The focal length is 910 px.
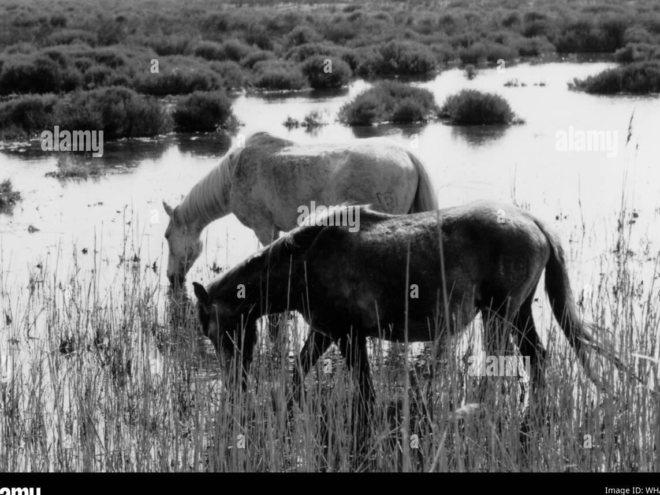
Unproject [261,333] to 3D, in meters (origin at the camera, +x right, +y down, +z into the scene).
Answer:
(-0.38, 0.48, 5.10)

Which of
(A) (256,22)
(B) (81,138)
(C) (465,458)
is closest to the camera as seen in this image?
(C) (465,458)

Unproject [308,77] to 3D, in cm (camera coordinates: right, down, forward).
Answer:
(-53, -424, 2281)

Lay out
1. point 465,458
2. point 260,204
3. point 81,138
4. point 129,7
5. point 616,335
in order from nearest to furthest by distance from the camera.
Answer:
point 465,458 < point 616,335 < point 260,204 < point 81,138 < point 129,7

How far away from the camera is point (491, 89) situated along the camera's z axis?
20600 millimetres

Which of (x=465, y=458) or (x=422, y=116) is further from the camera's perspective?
(x=422, y=116)

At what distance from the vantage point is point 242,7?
41.8m

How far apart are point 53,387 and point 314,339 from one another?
1.41 m

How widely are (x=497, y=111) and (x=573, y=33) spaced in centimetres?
1534

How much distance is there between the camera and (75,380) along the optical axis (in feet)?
16.9

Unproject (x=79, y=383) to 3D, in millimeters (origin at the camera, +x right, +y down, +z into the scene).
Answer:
(-1377, 750, 5036)

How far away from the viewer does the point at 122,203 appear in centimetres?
1119

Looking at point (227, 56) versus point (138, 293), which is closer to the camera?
point (138, 293)

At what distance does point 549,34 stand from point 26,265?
2714 cm

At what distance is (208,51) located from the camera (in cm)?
2822

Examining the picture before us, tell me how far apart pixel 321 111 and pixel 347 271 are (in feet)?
43.7

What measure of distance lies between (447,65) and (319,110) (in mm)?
11332

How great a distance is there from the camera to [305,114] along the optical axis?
689 inches

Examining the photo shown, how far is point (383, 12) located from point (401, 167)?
3304 cm

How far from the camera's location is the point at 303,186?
7.30 metres

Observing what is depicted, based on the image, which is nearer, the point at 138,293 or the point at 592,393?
the point at 592,393

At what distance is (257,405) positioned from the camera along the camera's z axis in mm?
4304

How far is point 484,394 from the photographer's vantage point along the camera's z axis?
15.6ft
